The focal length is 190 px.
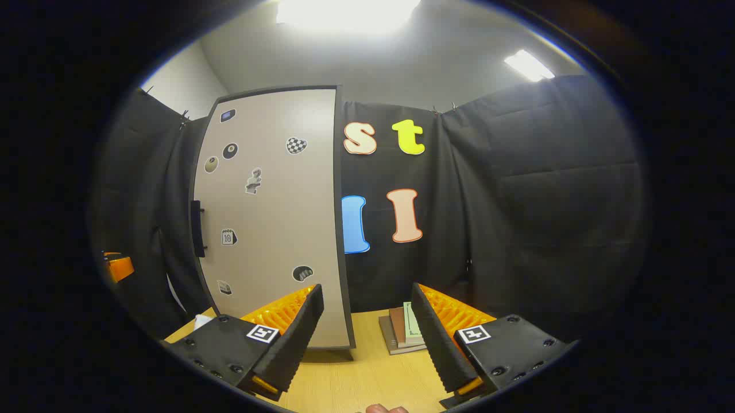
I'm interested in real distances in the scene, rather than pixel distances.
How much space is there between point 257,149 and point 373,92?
1215 millimetres

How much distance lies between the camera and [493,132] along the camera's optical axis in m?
0.61

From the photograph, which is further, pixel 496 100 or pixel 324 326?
pixel 496 100

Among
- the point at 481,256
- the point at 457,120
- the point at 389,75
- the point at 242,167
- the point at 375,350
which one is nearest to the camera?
the point at 242,167

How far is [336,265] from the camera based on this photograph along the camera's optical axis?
15.15 inches

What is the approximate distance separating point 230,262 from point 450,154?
3.544ft

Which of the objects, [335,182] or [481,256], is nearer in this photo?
[335,182]

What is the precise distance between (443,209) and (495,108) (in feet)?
2.14

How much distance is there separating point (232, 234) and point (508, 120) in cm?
107.4

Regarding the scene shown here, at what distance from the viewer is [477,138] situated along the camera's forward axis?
0.71 m

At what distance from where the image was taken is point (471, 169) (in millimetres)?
764

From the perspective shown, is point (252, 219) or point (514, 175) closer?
point (252, 219)

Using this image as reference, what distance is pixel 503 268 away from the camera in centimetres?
54.9

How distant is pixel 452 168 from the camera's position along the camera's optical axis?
0.89 m

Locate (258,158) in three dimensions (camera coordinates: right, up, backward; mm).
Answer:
(-254, 138, -354)

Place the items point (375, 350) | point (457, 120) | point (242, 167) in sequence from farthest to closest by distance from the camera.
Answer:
1. point (457, 120)
2. point (375, 350)
3. point (242, 167)

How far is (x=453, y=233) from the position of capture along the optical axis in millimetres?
851

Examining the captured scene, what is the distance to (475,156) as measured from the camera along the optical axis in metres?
0.73

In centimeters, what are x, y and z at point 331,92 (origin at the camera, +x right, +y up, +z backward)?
(-10.2, 36.5, -39.4)

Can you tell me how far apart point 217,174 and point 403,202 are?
35.42 inches

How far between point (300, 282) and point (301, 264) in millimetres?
50

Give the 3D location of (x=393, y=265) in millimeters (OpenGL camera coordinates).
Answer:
(149, -368, -1043)

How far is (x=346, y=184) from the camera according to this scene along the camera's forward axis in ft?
3.46
